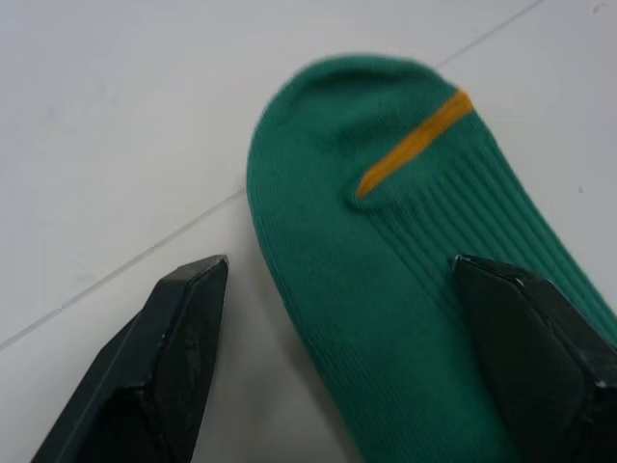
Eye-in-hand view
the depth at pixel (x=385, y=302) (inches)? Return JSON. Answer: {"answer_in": 3.5}
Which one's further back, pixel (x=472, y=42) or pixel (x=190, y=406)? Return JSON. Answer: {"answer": "pixel (x=472, y=42)"}
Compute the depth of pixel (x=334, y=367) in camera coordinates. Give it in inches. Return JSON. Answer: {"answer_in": 3.2}
